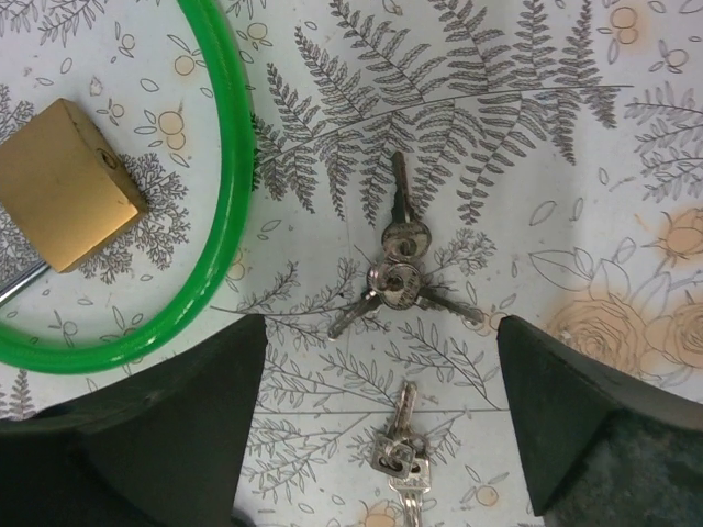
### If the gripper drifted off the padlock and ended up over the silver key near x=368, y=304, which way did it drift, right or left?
right

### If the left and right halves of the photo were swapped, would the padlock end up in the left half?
no

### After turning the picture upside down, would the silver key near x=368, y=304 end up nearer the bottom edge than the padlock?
no

